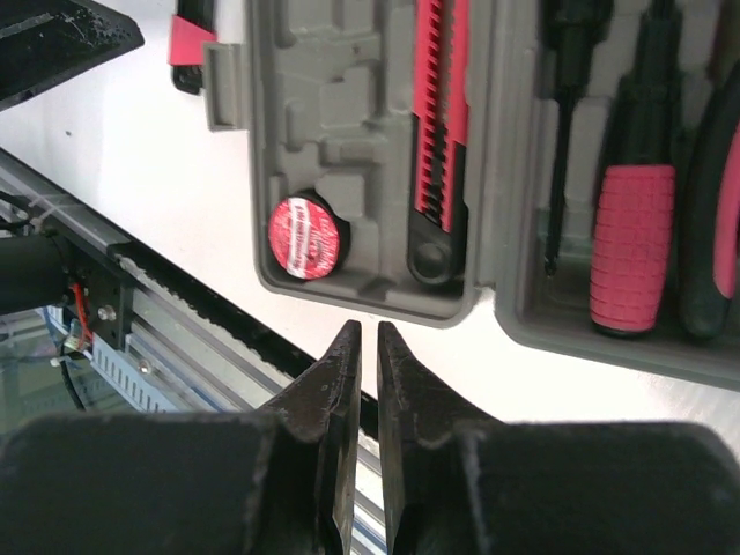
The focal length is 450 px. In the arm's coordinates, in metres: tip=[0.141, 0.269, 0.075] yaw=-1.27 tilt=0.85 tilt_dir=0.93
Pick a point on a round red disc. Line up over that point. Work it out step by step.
Round red disc: pixel (306, 235)
Spot straight below the gripper: (435, 293)
Gap right in the image ≈ -0.072 m
Gap up in the image ≈ 0.019 m
Image right, in the arm's axes = (cos(yaw), sin(yaw)) = (cos(-1.27), sin(-1.27)) = (0.296, -0.955)
Image up, in the arm's axes = (-sin(yaw), cos(yaw)) = (0.955, 0.296)
Move = gap right × image right + gap up × image up = -0.072 × (0.296, -0.955) + 0.019 × (0.955, 0.296) = (-0.003, 0.074) m
Target = tip + move = (0.141, 0.269) + (-0.003, 0.074) = (0.138, 0.343) m
Length of the move = √((-0.003)² + 0.074²) = 0.074 m
Lined up before moving (within 0.02 m)? 0.074 ≥ 0.02, so no
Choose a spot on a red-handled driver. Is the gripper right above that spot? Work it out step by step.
Red-handled driver: pixel (630, 243)
Spot straight below the gripper: (435, 293)
Gap right in the image ≈ 0.070 m
Gap up in the image ≈ 0.029 m
Image right, in the arm's axes = (cos(yaw), sin(yaw)) = (cos(-1.27), sin(-1.27)) = (0.296, -0.955)
Image up, in the arm's axes = (-sin(yaw), cos(yaw)) = (0.955, 0.296)
Move = gap right × image right + gap up × image up = 0.070 × (0.296, -0.955) + 0.029 × (0.955, 0.296) = (0.048, -0.058) m
Target = tip + move = (0.141, 0.269) + (0.048, -0.058) = (0.189, 0.211) m
Length of the move = √(0.048² + (-0.058)²) = 0.075 m
Lined up (within 0.02 m)? 0.075 ≥ 0.02, so no
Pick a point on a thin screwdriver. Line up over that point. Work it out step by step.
Thin screwdriver: pixel (561, 139)
Spot straight below the gripper: (435, 293)
Gap right in the image ≈ 0.043 m
Gap up in the image ≈ 0.062 m
Image right, in the arm's axes = (cos(yaw), sin(yaw)) = (cos(-1.27), sin(-1.27)) = (0.296, -0.955)
Image up, in the arm's axes = (-sin(yaw), cos(yaw)) = (0.955, 0.296)
Move = gap right × image right + gap up × image up = 0.043 × (0.296, -0.955) + 0.062 × (0.955, 0.296) = (0.072, -0.023) m
Target = tip + move = (0.141, 0.269) + (0.072, -0.023) = (0.213, 0.246) m
Length of the move = √(0.072² + (-0.023)²) = 0.076 m
Lined up before moving (within 0.02 m)? 0.076 ≥ 0.02, so no
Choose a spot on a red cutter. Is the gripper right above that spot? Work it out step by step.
Red cutter: pixel (438, 116)
Spot straight below the gripper: (435, 293)
Gap right in the image ≈ -0.004 m
Gap up in the image ≈ 0.072 m
Image right, in the arm's axes = (cos(yaw), sin(yaw)) = (cos(-1.27), sin(-1.27)) = (0.296, -0.955)
Image up, in the arm's axes = (-sin(yaw), cos(yaw)) = (0.955, 0.296)
Move = gap right × image right + gap up × image up = -0.004 × (0.296, -0.955) + 0.072 × (0.955, 0.296) = (0.068, 0.025) m
Target = tip + move = (0.141, 0.269) + (0.068, 0.025) = (0.209, 0.294) m
Length of the move = √(0.068² + 0.025²) = 0.072 m
Lined up (within 0.02 m)? 0.072 ≥ 0.02, so no
